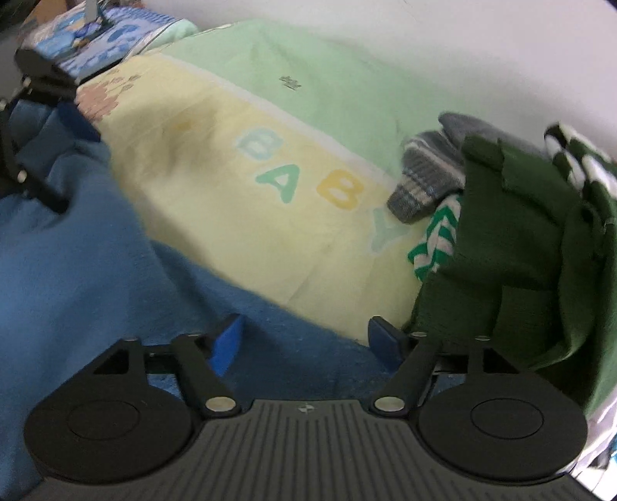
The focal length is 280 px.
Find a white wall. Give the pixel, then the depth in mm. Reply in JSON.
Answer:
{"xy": [385, 40], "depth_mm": 327}

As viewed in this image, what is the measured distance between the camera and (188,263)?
0.149 meters

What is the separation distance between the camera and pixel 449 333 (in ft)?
0.519

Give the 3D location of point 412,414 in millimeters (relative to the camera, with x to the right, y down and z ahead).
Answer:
(22, 35, 52)

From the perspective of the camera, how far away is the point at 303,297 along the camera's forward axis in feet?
0.580

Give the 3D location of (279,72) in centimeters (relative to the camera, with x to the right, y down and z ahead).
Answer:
(-3.5, -21.9, 30.6)

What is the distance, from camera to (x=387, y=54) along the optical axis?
34.2 cm

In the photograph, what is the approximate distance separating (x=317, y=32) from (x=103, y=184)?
1.373 feet

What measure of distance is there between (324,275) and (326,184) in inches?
3.06

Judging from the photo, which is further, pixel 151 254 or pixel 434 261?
pixel 434 261

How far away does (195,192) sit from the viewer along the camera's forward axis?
0.668ft

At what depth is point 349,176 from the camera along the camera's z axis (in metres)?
0.233

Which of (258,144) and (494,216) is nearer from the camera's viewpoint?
(494,216)

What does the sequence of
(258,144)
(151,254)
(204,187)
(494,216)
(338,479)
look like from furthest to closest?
(258,144) → (204,187) → (494,216) → (151,254) → (338,479)

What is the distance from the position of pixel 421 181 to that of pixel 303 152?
10.1cm

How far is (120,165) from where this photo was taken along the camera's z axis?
206 millimetres

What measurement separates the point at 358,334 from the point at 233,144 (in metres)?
0.183

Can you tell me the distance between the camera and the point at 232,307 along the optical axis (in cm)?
14.2
